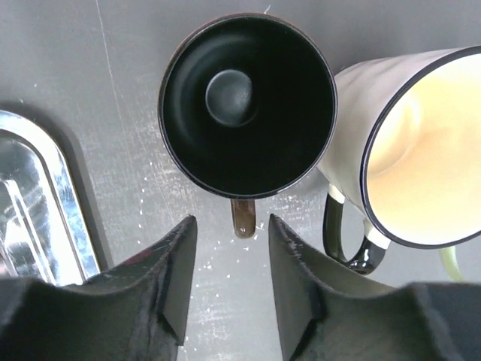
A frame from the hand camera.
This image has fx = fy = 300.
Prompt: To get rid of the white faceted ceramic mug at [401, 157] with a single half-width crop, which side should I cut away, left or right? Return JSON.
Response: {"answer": "right"}

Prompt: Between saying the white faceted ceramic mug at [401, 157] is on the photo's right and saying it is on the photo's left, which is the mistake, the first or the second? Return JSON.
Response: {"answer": "the second"}

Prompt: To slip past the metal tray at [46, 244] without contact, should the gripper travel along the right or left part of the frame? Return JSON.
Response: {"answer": "right"}

